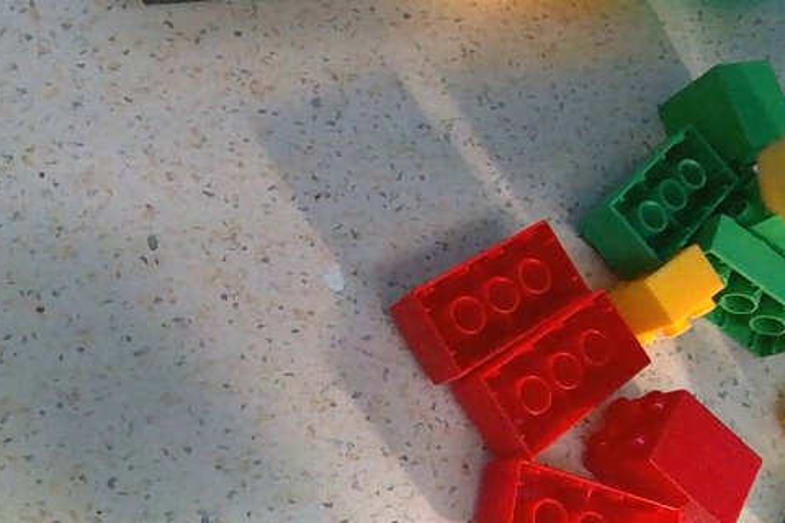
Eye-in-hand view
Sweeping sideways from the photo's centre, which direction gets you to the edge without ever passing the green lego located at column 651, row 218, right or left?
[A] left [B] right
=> A
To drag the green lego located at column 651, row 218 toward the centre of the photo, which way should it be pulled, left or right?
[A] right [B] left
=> B
